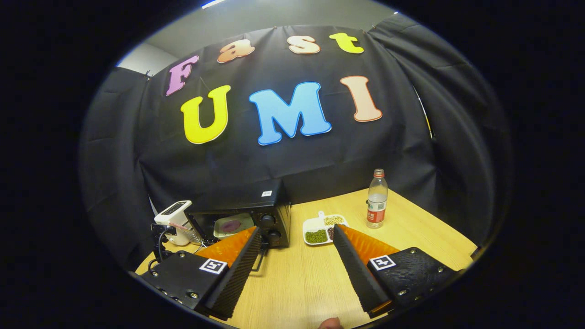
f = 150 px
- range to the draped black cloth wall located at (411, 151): 24 in
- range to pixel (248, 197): 17 in
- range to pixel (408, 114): 23 in
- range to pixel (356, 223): 18 in
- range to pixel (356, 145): 25 in
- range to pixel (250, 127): 24 in
